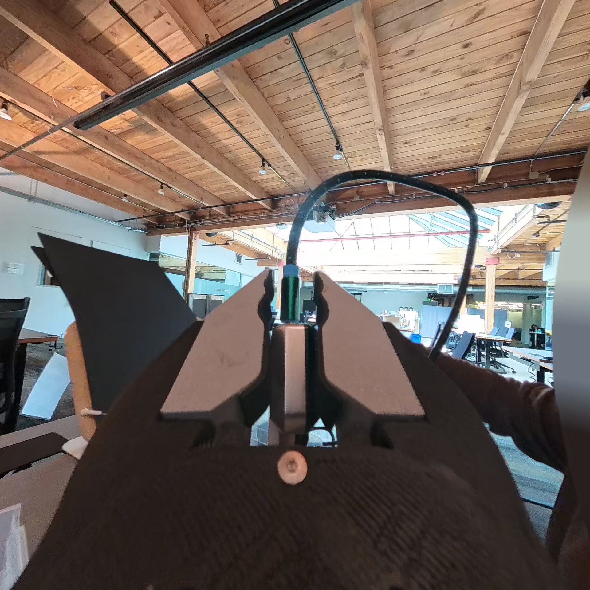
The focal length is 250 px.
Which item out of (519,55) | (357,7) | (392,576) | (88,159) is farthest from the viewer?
(88,159)

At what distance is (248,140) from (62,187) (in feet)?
13.937

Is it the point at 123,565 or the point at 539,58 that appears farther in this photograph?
the point at 539,58

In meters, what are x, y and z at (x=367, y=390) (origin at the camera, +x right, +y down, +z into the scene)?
(0.020, 0.027, 0.069)

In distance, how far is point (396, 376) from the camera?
0.073 m

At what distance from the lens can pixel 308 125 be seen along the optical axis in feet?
10.539

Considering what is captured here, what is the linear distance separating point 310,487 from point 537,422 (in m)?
0.511

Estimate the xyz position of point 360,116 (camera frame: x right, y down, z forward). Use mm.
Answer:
(793, -2159, 2990)

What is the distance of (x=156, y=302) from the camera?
0.637 m

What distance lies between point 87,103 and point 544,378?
6591mm

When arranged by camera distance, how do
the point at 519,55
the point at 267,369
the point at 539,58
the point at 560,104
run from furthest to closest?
the point at 560,104 → the point at 519,55 → the point at 539,58 → the point at 267,369

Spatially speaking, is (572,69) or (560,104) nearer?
(572,69)

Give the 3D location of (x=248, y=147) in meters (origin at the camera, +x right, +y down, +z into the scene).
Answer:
(-0.704, -2.239, 3.769)

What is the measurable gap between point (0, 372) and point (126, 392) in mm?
2147

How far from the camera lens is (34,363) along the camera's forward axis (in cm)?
366.0

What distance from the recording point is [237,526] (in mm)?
42

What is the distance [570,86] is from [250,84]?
10.576 feet

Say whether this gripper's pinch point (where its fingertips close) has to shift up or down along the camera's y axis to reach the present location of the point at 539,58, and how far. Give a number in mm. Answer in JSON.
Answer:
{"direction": "up", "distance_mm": 1864}

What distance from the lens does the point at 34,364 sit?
3.568 meters

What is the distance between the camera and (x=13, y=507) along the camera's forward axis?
24.3 cm

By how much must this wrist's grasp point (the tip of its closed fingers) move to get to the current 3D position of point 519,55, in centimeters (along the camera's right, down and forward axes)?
(200.1, -212.0, 205.3)

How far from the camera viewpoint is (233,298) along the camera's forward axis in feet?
0.349

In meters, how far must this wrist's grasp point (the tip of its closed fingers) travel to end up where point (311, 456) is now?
0.112

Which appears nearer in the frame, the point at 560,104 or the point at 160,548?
the point at 160,548

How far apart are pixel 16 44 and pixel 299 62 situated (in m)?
2.789

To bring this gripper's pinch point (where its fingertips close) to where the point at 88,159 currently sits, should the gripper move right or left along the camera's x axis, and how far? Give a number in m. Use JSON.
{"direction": "left", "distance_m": 3.684}

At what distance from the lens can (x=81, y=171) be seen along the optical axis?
4.354 m
